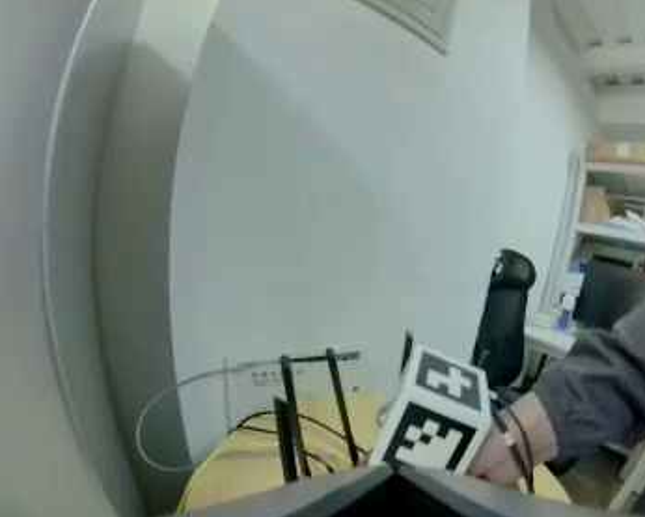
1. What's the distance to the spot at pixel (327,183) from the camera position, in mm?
Approx. 573 millimeters.
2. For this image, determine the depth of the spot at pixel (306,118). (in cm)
Approx. 54.2 centimeters.
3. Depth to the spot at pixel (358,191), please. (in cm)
Approx. 60.0 centimeters.
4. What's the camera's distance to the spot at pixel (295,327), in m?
Approx. 0.576 meters.
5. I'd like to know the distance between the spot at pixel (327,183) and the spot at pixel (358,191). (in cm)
Approx. 7.1 centimeters.
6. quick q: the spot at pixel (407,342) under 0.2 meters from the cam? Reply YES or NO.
NO.
